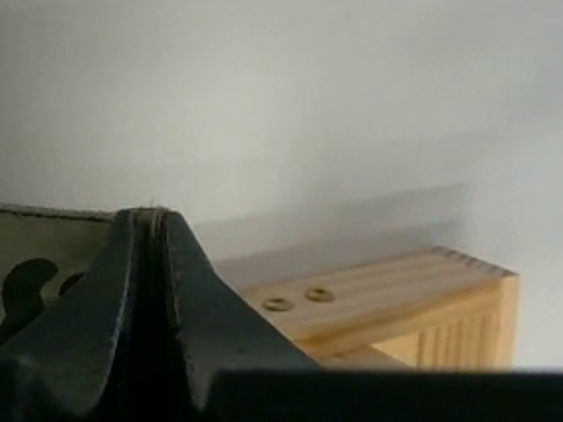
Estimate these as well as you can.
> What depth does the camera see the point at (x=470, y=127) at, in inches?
17.0 inches
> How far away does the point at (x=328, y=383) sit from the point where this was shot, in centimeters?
3.6 centimeters
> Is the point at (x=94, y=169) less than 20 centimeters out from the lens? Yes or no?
no
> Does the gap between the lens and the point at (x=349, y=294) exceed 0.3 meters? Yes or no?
yes
